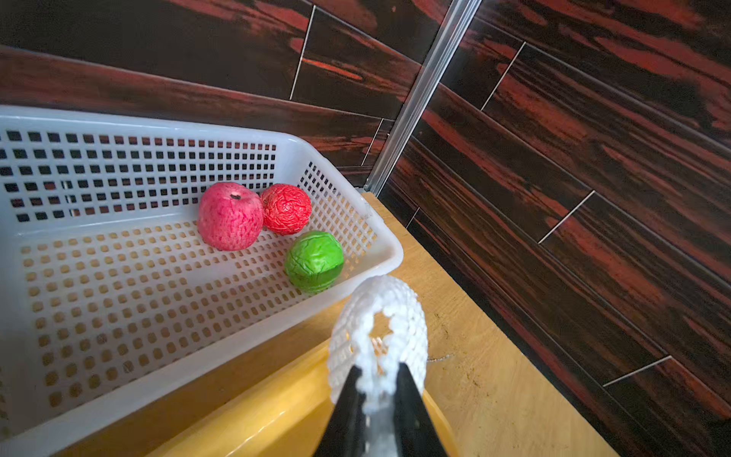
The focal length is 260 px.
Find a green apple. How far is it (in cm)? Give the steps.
Position in the image: (314, 261)
Opposite edges: (295, 286), (333, 236)
Size in pixels = √((333 - 295)² + (286 - 236)²) = 63 px
Real size ≈ 7.1 cm
Depth = focal length · real size / size in pixels = 260 · 7.1 / 63 = 29.3 cm
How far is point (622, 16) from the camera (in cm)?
34.8
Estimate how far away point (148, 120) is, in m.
0.263
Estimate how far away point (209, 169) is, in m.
0.327
